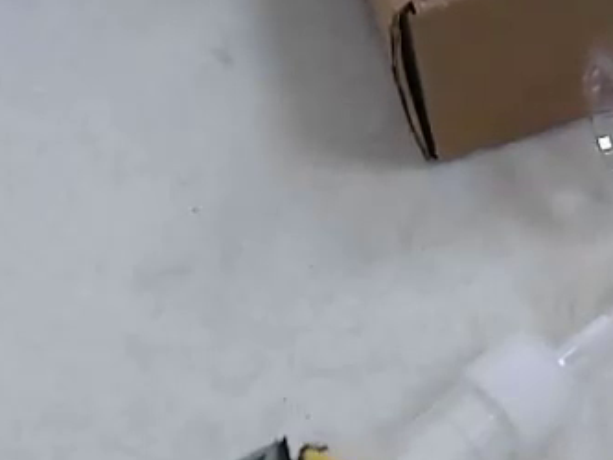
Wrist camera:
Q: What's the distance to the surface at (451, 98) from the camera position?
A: About 9 in
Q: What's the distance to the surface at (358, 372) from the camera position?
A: About 8 in
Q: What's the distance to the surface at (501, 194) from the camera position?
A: About 9 in
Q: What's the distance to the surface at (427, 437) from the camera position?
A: About 7 in
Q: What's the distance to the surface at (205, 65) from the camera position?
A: About 11 in
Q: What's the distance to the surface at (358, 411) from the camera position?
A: About 8 in
